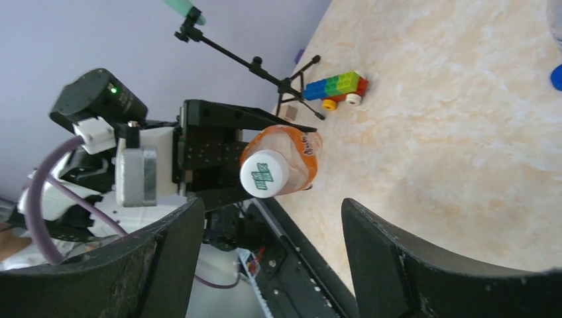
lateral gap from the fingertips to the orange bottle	left: 0.003 m
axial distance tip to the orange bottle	0.036 m
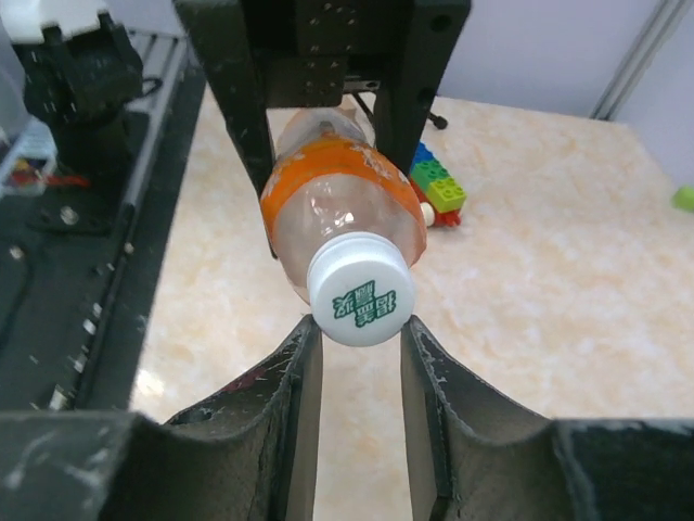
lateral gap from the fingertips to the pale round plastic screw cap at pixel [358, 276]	left: 0.001 m
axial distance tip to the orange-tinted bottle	0.025 m
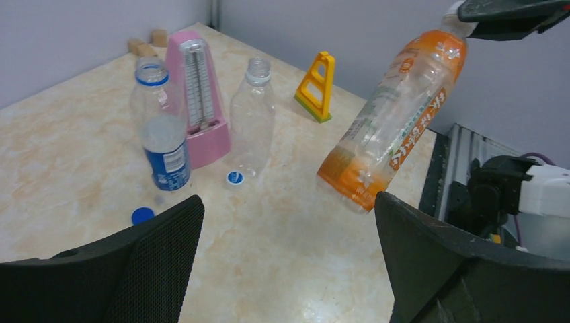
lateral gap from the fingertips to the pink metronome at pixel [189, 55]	left: 0.133 m
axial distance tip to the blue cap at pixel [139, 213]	0.124 m
